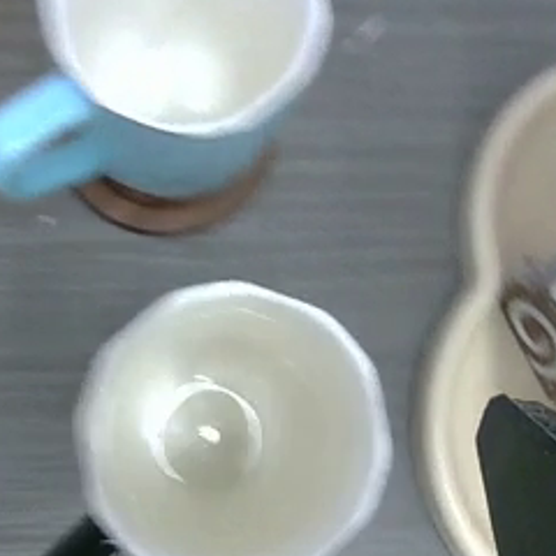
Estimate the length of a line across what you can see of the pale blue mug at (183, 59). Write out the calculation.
Physical size ~ 7.7 cm
Endpoints: (38, 6), (292, 100)
Apparent size = sqrt((292 - 38)**2 + (100 - 6)**2) = 271 px
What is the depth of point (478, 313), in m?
0.366
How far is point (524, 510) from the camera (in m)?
0.130
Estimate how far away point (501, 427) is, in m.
0.142
